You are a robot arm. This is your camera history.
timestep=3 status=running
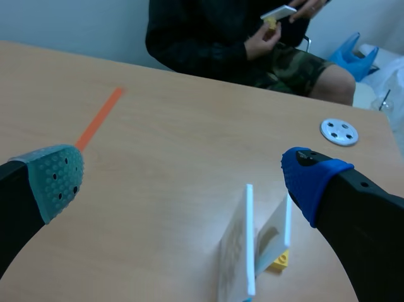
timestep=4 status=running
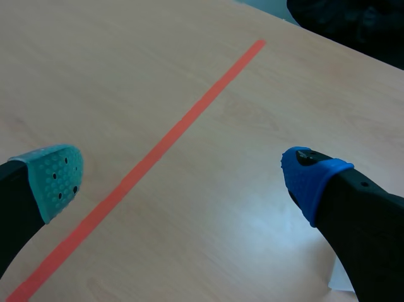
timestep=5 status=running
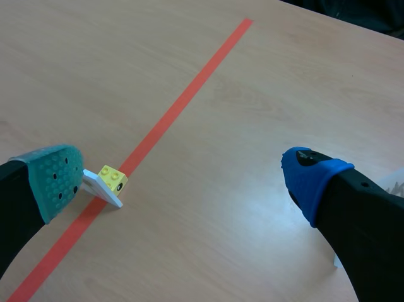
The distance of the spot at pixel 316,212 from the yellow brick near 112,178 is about 27.7 cm.
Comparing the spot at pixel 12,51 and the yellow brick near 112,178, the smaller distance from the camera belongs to the yellow brick near 112,178.
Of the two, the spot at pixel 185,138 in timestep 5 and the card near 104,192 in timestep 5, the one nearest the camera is the card near 104,192 in timestep 5.
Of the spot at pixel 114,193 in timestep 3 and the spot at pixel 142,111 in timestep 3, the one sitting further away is the spot at pixel 142,111 in timestep 3.
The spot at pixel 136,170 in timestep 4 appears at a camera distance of 36.1 cm.
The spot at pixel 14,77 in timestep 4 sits 43.7 cm from the camera.
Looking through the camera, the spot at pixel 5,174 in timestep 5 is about 7.6 cm away.
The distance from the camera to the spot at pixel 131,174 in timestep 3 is 41.3 cm.
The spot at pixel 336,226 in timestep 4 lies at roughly 8.3 cm from the camera.
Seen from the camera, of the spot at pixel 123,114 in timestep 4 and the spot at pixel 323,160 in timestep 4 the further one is the spot at pixel 123,114 in timestep 4.
